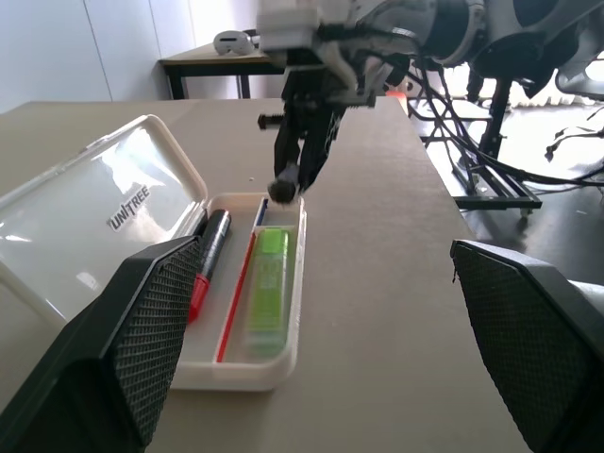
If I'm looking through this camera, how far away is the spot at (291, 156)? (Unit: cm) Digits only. 29.6
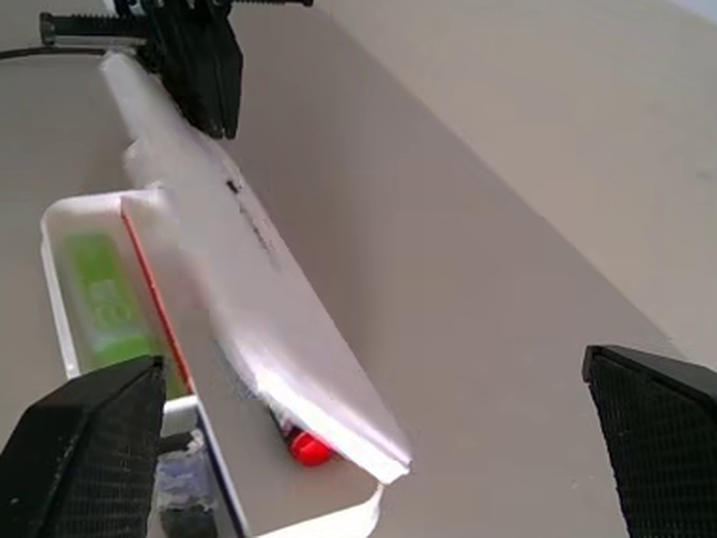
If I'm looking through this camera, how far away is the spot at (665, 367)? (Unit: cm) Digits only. 9.0
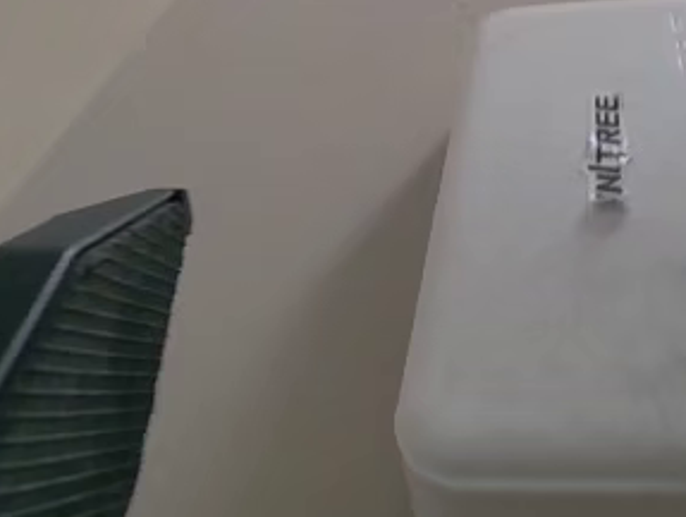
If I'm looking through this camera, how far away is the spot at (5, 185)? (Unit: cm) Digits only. 33.9
